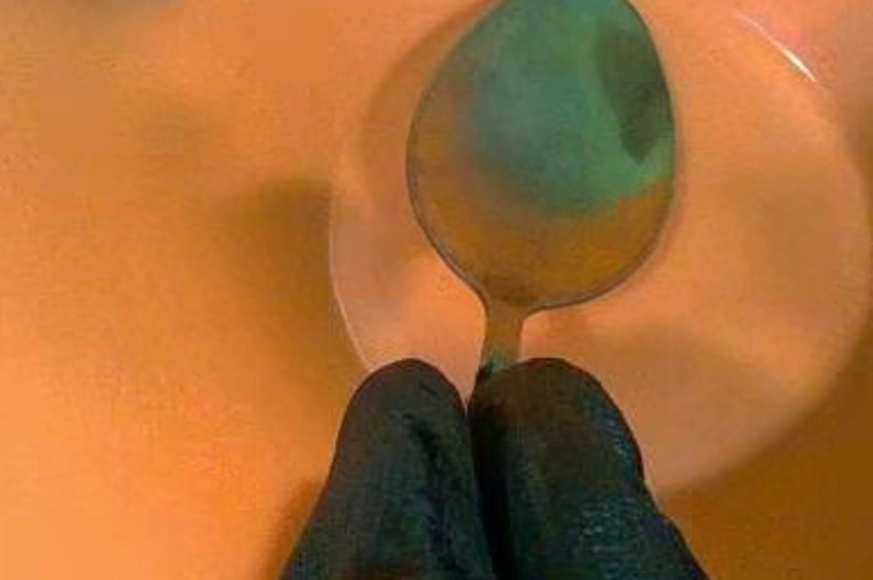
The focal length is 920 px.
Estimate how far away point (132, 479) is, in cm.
10.6
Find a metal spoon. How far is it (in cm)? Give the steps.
Location: (549, 143)
Opposite edges: (481, 8), (609, 291)
Size in the image = sqrt((609 - 481)**2 + (291 - 8)**2) = 311 px
Real size ~ 4.7 cm
Distance from the camera = focal length * real size / size in the image = 920 * 4.7 / 311 = 13.9 cm
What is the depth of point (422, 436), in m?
0.08
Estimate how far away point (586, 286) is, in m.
0.14
